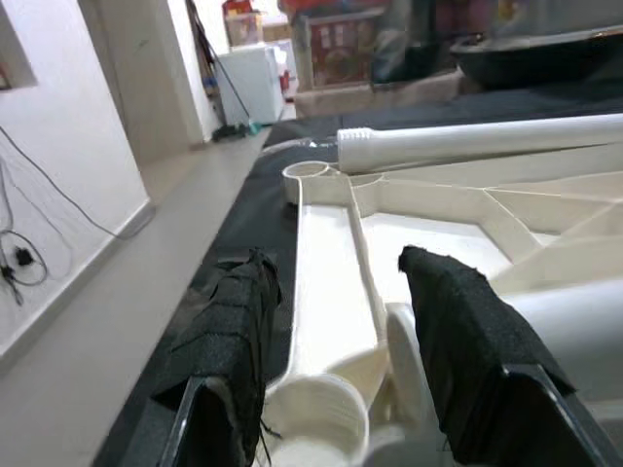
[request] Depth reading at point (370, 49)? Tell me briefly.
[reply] About 44.8 inches.
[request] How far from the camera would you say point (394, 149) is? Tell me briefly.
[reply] About 16.1 inches from the camera.
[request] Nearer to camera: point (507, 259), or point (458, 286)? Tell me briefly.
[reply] Going with point (458, 286).
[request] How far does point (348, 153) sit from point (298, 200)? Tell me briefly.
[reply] roughly 2.9 inches
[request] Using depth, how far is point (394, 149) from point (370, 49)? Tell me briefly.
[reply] ~33.8 inches
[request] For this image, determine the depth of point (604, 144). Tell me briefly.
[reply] The camera is 15.5 inches from point (604, 144).
